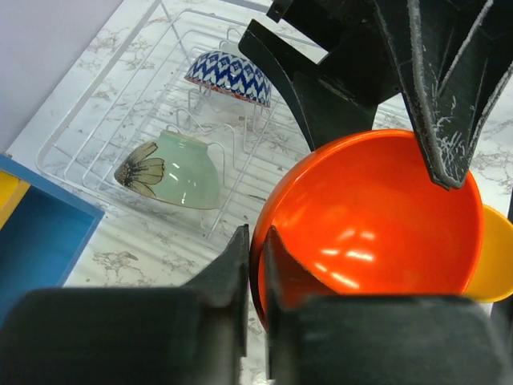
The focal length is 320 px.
The dish rack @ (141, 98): still ahead of the fingertips after they advance 60 cm in the direction they face? Answer yes or no.
=> No.
Where is the glossy red round bowl @ (358, 212) left-right relative to the gripper fingers, and how far?
=> 5.6 cm to the right.
In a straight line, how far is the patterned bowl @ (220, 71) from the fingertips?
=> 26.3 cm.
How far must you still advance to be level with the glossy red round bowl @ (358, 212)?
=> 2.3 cm.
Which way to the dish rack from the tool tip, left or right?
=> Left.
